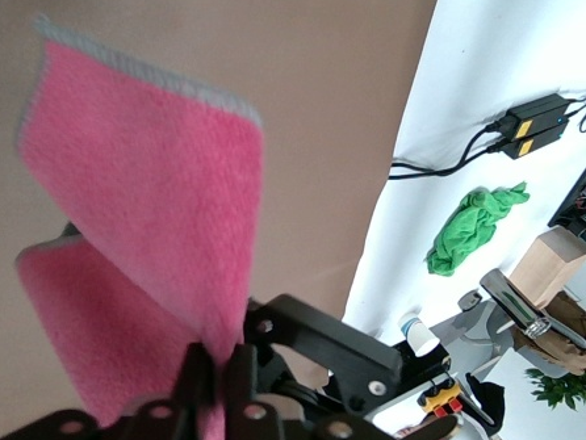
* **range delta the spot at pixel x=488, y=88 minus the cloth seen at x=159, y=183:** 22.3 inches
* **the cloth seen at x=159, y=183–the spot at pixel x=91, y=277 distance:** 2.3 inches
* **farther object (the spot at pixel x=11, y=318 | the spot at pixel x=224, y=114):** the spot at pixel x=11, y=318
* **the spot at pixel x=163, y=301 depth:** 6.5 inches
* **spatial distance the spot at pixel x=488, y=88 to the spot at pixel x=71, y=125:** 26.5 inches
* **the spot at pixel x=71, y=125 z-depth:** 6.8 inches
